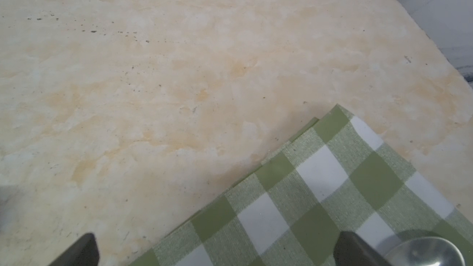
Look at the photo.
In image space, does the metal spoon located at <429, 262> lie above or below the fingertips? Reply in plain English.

In the photo, the metal spoon located at <429, 262> is below the fingertips.

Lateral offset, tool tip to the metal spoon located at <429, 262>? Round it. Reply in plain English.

Something like 4 in right.

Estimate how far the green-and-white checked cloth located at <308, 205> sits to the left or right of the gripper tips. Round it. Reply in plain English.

Roughly 2 in right for the green-and-white checked cloth located at <308, 205>.

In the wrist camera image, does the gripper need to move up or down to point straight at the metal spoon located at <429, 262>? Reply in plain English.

Looks like down.

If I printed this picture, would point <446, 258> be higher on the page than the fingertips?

No.

